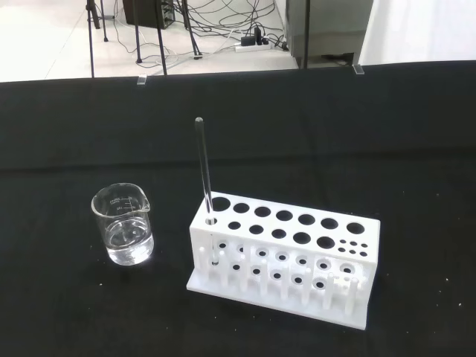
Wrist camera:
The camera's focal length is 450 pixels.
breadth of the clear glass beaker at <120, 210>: 0.062 meters
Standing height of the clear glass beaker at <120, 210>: 0.099 meters
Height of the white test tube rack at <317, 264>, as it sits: 0.089 meters
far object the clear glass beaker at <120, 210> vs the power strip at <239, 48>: The power strip
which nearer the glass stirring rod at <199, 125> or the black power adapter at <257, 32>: The glass stirring rod
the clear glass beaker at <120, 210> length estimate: 0.114 meters
